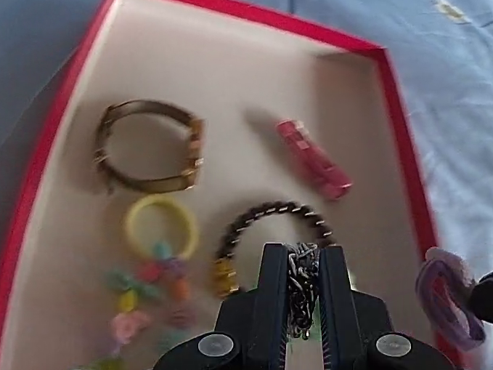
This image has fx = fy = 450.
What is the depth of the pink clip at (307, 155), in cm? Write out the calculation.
Actual size ≈ 6.0 cm
Edges: (278, 122), (343, 195)
Apparent size = √((343 − 278)² + (195 − 122)²) = 98 px
Depth = focal length × actual size ÷ apparent size = 450 × 6.0 ÷ 98 = 27.6 cm
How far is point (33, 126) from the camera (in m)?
0.217
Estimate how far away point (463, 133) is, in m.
0.361
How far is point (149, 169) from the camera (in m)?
0.229
